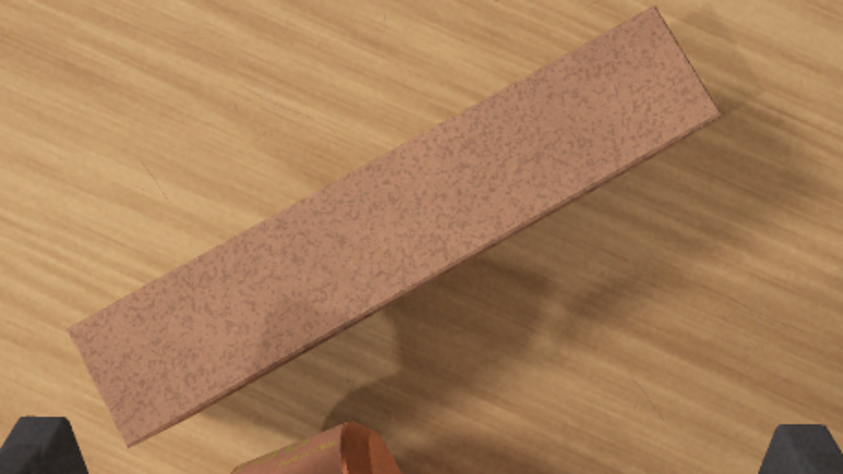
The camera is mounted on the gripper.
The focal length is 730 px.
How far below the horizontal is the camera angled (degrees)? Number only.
85
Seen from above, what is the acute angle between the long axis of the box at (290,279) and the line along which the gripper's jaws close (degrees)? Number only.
30
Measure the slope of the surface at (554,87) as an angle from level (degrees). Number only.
0
